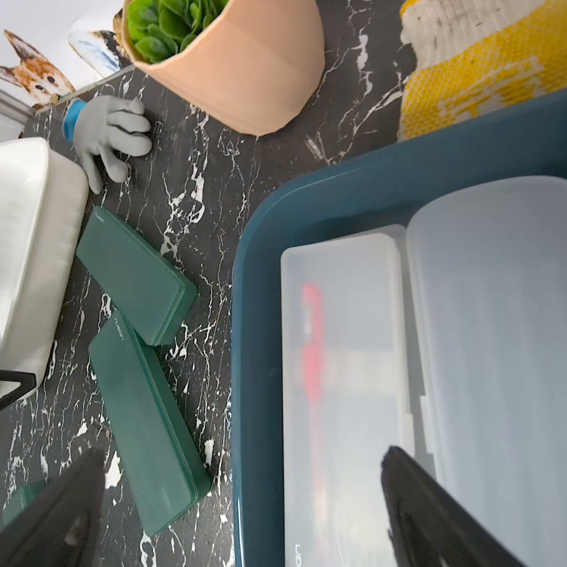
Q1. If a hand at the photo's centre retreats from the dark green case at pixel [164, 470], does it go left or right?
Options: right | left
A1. right

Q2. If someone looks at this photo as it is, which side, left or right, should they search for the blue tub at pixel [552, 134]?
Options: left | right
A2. right

